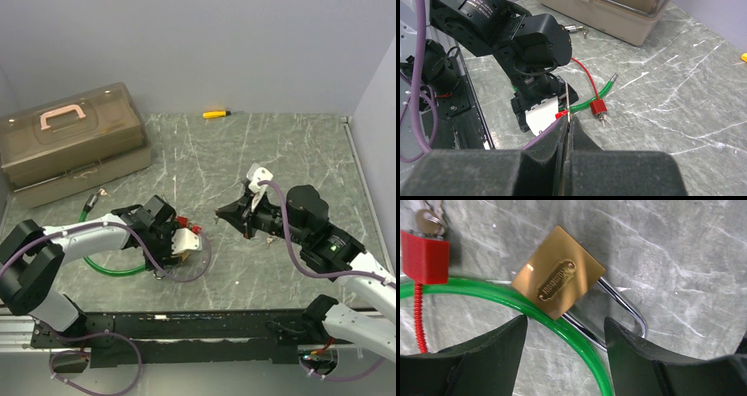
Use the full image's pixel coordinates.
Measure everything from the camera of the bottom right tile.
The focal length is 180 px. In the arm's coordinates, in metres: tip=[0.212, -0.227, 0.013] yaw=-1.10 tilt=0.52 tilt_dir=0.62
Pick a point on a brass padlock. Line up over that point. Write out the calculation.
Brass padlock: pixel (559, 278)
Spot straight below the gripper: (566, 317)
Gap right in the picture ≈ -0.002 m
Gap up in the picture ≈ 0.040 m
Picture right, in the arm's axes = (cos(yaw), sin(yaw)) = (cos(-1.10), sin(-1.10)) = (0.454, -0.891)
Picture up, in the arm's axes = (-sin(yaw), cos(yaw)) = (0.891, 0.454)
Move = gap right × picture right + gap up × picture up = -0.002 × (0.454, -0.891) + 0.040 × (0.891, 0.454) = (0.035, 0.020) m
Goal = tip + move = (0.212, -0.227) + (0.035, 0.020) = (0.247, -0.207) m
Length of the move = √(0.035² + 0.020²) = 0.040 m
Lined up already (within 0.02 m)? 0.040 ≥ 0.02, so no
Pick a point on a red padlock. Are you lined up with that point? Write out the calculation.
Red padlock: pixel (424, 257)
Spot straight below the gripper: (566, 317)
Gap right in the picture ≈ -0.091 m
Gap up in the picture ≈ 0.054 m
Picture right, in the arm's axes = (cos(yaw), sin(yaw)) = (cos(-1.10), sin(-1.10)) = (0.454, -0.891)
Picture up, in the arm's axes = (-sin(yaw), cos(yaw)) = (0.891, 0.454)
Move = gap right × picture right + gap up × picture up = -0.091 × (0.454, -0.891) + 0.054 × (0.891, 0.454) = (0.007, 0.106) m
Goal = tip + move = (0.212, -0.227) + (0.007, 0.106) = (0.219, -0.121) m
Length of the move = √(0.007² + 0.106²) = 0.106 m
Lined up (within 0.02 m)? 0.106 ≥ 0.02, so no
